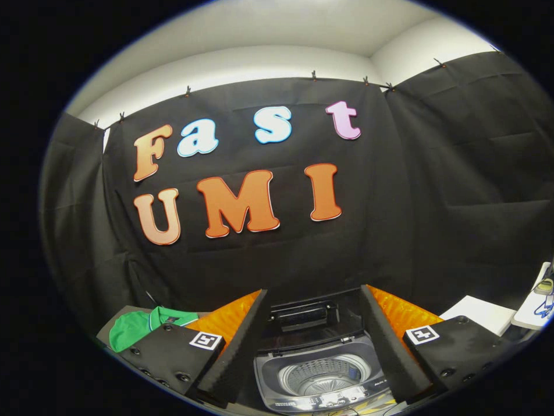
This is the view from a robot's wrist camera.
Query: Tell me the distance from the viewpoint to point (352, 187). Reply in plain English.
Result: It's about 96.6 cm away.
Query: Tell me the distance from the viewpoint to point (384, 172). Reply in plain English.
Result: It's about 100.1 cm away.
Query: Tell me the distance from the viewpoint to point (370, 194). Reply in plain English.
Result: It's about 97.4 cm away.
Query: Tell me the distance from the viewpoint to point (201, 144). Reply in plain English.
Result: It's about 88.9 cm away.
Query: Tell me the distance from the viewpoint to point (260, 285). Reply in plain English.
Result: It's about 91.1 cm away.
